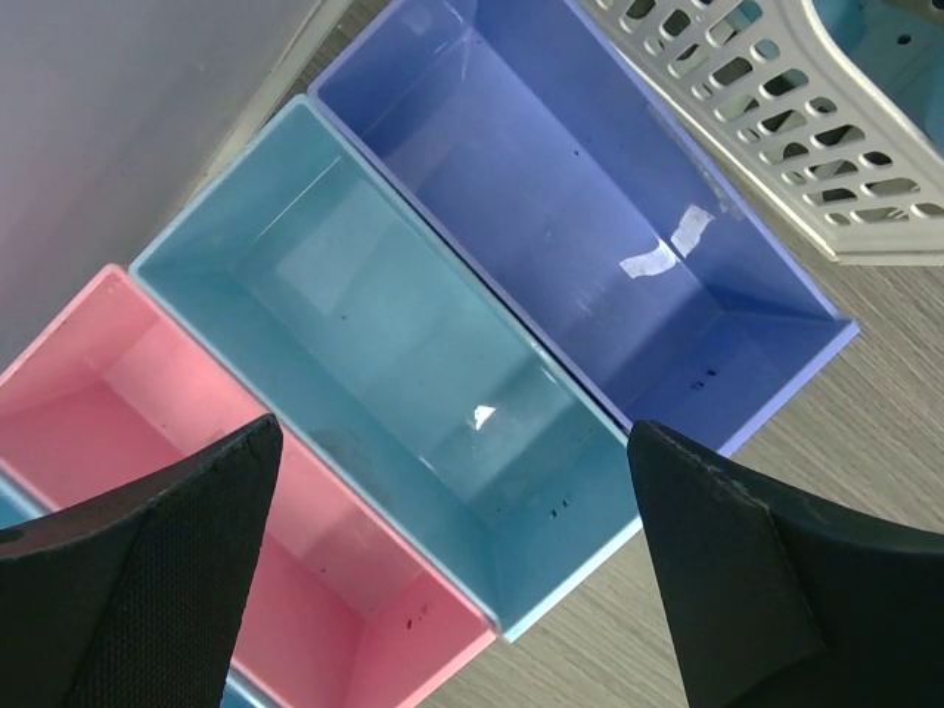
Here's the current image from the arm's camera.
fingertips → the light blue bin located at (300, 269): 0.13 m
